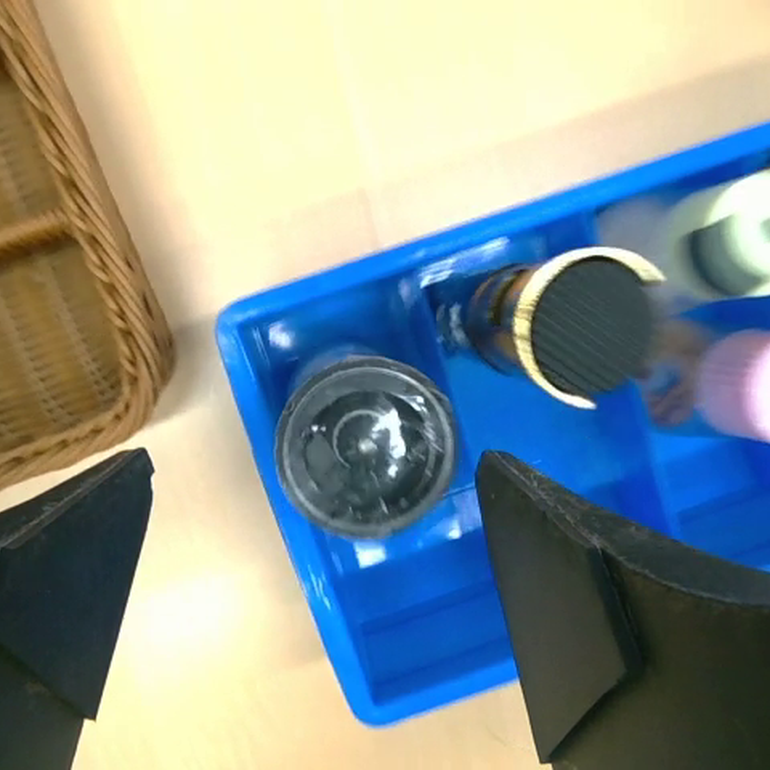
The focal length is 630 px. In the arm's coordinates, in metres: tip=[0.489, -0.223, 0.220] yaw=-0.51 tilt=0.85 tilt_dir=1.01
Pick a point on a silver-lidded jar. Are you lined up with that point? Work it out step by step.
Silver-lidded jar: at (363, 445)
Going straight down, the gripper lands at: (309, 435)
Error right in the picture ≈ 0.018 m
Error up in the picture ≈ -0.004 m
Picture right, in the arm's axes = (cos(yaw), sin(yaw)) = (cos(-0.51), sin(-0.51)) = (0.873, -0.488)
Picture up, in the arm's axes = (-sin(yaw), cos(yaw)) = (0.488, 0.873)
Move = error right × picture right + error up × picture up = 0.018 × (0.873, -0.488) + (-0.004) × (0.488, 0.873) = (0.014, -0.012) m
Target = tip + move = (0.489, -0.223) + (0.014, -0.012) = (0.503, -0.235) m
Distance to move = √(0.014² + (-0.012)²) = 0.018 m
Lined up (within 0.02 m)? 0.018 < 0.02, so yes
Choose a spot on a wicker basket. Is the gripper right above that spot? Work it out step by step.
Wicker basket: at (132, 321)
Going straight down, the gripper lands at: (309, 435)
Error right in the picture ≈ -0.076 m
Error up in the picture ≈ 0.043 m
Picture right, in the arm's axes = (cos(yaw), sin(yaw)) = (cos(-0.51), sin(-0.51)) = (0.873, -0.488)
Picture up, in the arm's axes = (-sin(yaw), cos(yaw)) = (0.488, 0.873)
Move = error right × picture right + error up × picture up = -0.076 × (0.873, -0.488) + 0.043 × (0.488, 0.873) = (-0.045, 0.075) m
Target = tip + move = (0.489, -0.223) + (-0.045, 0.075) = (0.444, -0.148) m
Distance to move = √((-0.045)² + 0.075²) = 0.087 m
Lined up (within 0.02 m)? 0.087 ≥ 0.02, so no
